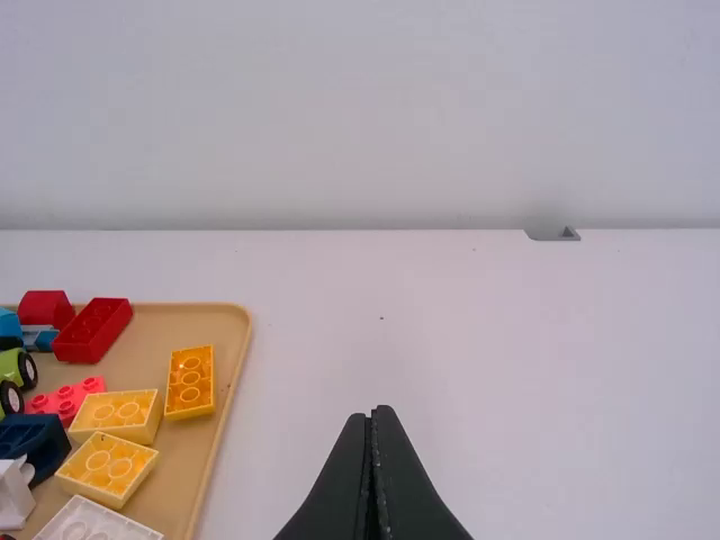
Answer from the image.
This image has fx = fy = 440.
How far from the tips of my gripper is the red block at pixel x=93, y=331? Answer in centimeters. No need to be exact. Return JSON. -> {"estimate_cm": 35}
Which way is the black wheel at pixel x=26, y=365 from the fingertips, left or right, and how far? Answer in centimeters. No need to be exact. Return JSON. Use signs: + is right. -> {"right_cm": -26}
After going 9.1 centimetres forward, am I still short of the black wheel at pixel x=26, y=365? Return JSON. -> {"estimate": true}
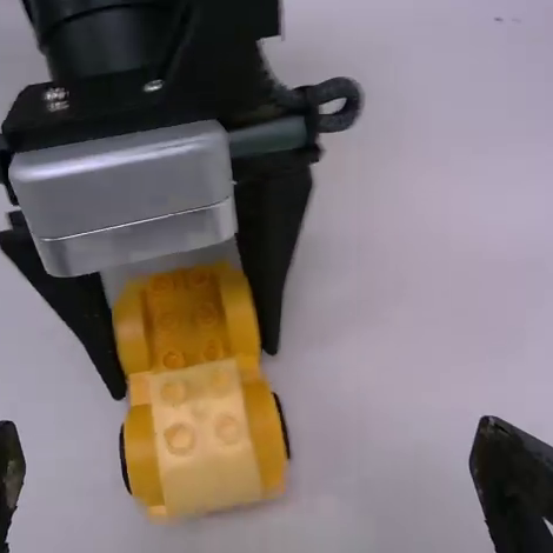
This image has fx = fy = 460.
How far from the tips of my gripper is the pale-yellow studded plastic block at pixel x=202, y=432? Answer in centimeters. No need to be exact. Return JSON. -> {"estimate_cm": 6}
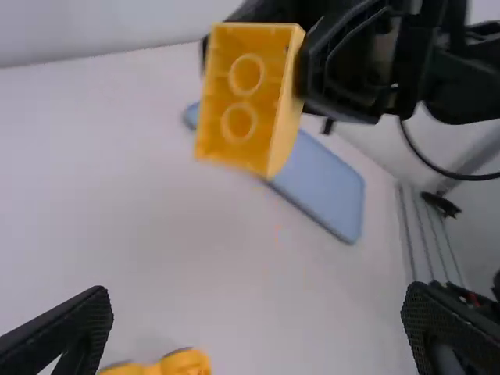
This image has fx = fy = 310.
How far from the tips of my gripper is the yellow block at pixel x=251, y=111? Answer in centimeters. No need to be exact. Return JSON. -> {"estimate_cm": 6}
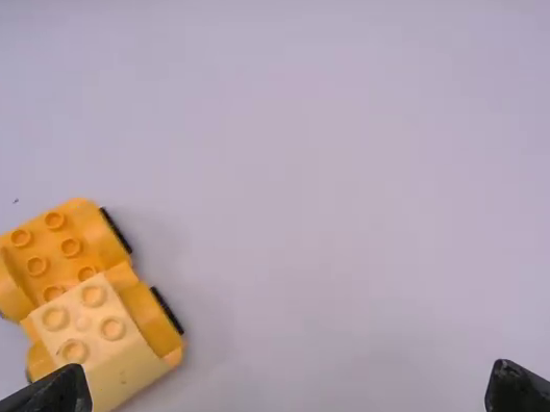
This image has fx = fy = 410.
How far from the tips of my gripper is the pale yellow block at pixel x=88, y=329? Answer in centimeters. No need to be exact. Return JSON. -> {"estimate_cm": 10}
